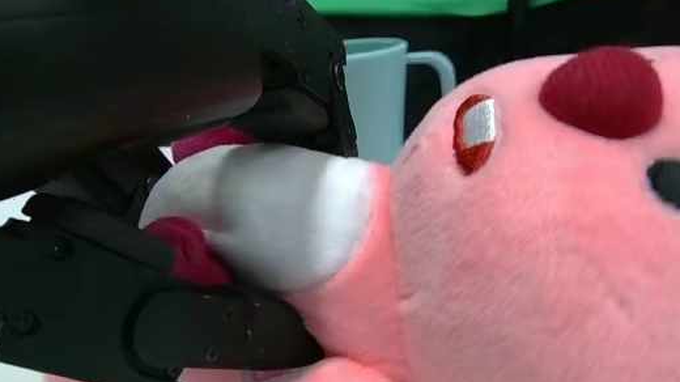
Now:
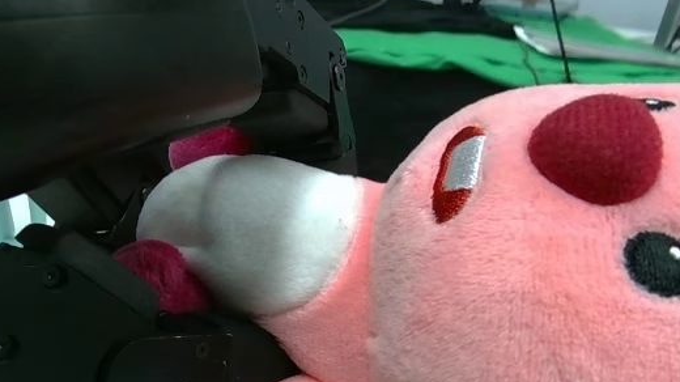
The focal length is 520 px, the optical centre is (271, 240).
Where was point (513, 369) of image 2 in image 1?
moved
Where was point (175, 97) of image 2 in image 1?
on the gripper
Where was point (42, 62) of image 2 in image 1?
on the gripper
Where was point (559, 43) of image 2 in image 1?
out of view
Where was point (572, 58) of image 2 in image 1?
out of view
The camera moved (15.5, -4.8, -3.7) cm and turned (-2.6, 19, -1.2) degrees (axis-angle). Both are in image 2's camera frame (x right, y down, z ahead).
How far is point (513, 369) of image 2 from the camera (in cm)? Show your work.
Same point in image 1: it moved, so can't triangulate
Estimated depth ≈ 7.5 cm
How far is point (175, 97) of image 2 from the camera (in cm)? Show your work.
Same point in image 1: it moves with the camera, so can't triangulate
Estimated depth ≈ 7.6 cm
